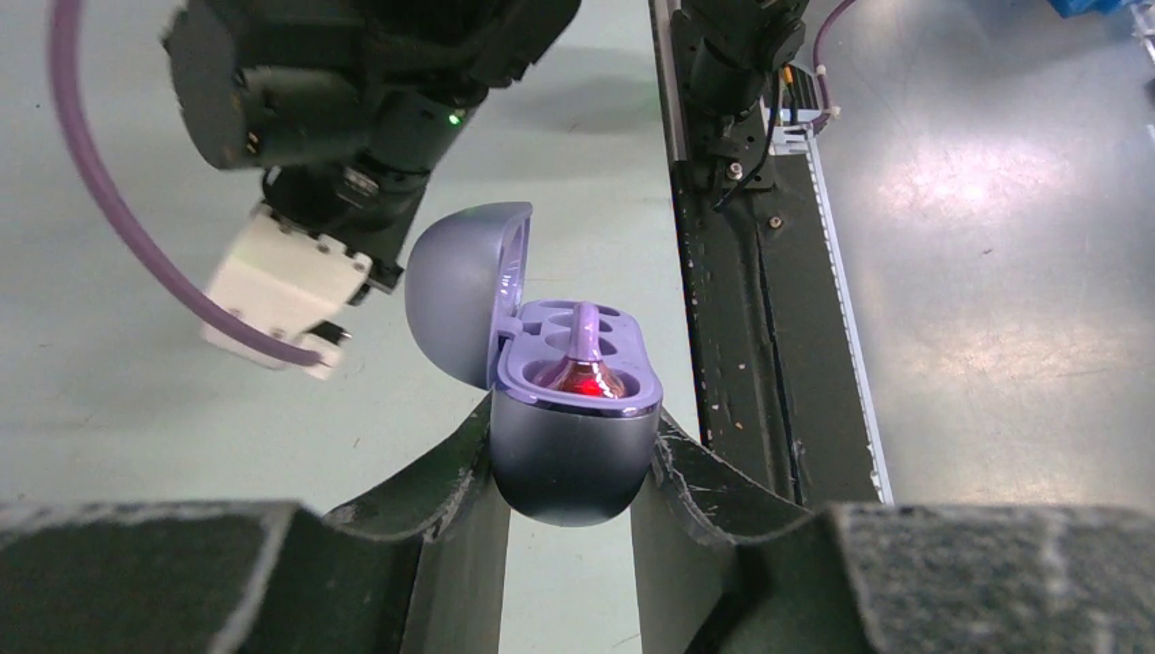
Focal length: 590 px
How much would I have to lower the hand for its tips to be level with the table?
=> The drop is 10.6 inches.
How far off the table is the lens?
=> It's 16.4 inches up.
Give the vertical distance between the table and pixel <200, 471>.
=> It's 0.0 inches up.
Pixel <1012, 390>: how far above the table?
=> Its height is 0.0 inches.
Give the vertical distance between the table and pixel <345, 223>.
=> Its height is 5.4 inches.
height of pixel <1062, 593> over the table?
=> Its height is 15.1 inches.
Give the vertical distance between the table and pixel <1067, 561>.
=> Its height is 15.1 inches.
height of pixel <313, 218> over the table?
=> Its height is 5.7 inches.
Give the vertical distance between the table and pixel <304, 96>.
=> It's 9.4 inches up.
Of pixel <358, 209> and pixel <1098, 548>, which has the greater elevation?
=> Pixel <1098, 548> is higher.
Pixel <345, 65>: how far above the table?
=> It's 9.3 inches up.
